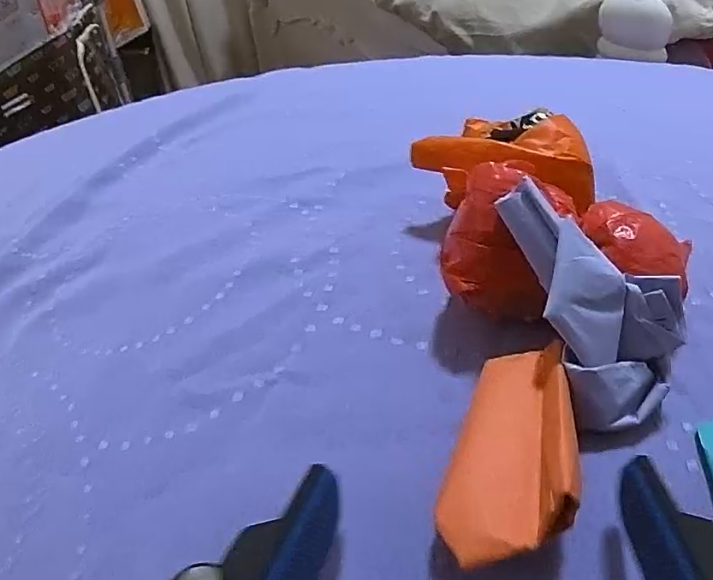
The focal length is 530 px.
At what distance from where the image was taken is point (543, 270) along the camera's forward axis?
0.422ft

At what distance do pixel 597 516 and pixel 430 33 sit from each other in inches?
19.46

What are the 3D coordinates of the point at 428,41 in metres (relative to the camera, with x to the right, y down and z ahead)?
(0.063, -0.262, 0.506)

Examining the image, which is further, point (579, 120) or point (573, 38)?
point (573, 38)

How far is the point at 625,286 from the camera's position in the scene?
0.121m

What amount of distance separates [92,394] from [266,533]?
11.7 centimetres

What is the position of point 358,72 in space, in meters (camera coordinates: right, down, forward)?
(-0.005, -0.149, 0.342)

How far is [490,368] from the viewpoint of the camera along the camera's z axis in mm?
133

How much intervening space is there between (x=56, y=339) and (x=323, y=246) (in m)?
0.124

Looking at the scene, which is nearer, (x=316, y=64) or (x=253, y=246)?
(x=253, y=246)

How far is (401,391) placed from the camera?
15.4 centimetres

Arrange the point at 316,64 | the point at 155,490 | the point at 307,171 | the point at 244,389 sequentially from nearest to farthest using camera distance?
the point at 155,490
the point at 244,389
the point at 307,171
the point at 316,64

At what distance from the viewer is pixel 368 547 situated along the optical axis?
4.77 inches

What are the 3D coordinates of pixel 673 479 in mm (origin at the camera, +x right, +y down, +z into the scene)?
(82, 50, 114)

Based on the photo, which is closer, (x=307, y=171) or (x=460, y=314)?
(x=460, y=314)

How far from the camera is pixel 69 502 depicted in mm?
145

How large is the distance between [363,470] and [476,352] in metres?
0.051

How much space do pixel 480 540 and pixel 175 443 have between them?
0.102 metres

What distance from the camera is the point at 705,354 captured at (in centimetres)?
13.9

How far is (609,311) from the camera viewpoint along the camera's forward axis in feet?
0.397

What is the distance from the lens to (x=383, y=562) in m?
0.117

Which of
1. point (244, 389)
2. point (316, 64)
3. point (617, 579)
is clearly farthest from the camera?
point (316, 64)

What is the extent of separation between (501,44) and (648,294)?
37.1 cm
